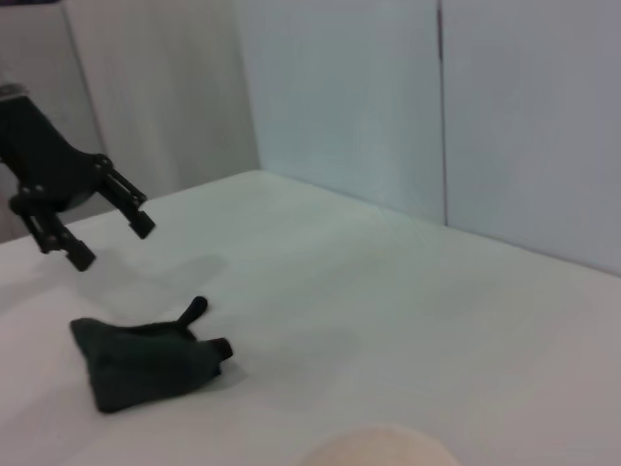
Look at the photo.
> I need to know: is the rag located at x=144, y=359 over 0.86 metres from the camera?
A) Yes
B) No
B
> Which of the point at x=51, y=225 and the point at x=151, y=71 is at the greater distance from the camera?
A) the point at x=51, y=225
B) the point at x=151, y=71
B
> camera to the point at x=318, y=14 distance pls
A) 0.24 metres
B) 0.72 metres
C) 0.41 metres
B
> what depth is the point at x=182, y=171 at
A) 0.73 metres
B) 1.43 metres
B
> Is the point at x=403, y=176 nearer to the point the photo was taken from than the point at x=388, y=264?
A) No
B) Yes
A
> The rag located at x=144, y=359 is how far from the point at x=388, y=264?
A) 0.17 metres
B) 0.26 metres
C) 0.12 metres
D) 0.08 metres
B
